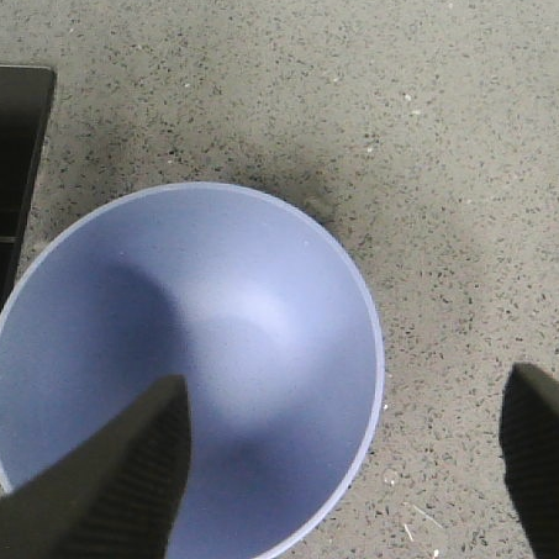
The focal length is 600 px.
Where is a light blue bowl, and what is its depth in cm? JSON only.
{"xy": [206, 281], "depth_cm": 28.2}
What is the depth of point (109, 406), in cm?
25.7
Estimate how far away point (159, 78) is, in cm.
34.6
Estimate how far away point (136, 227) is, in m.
0.252
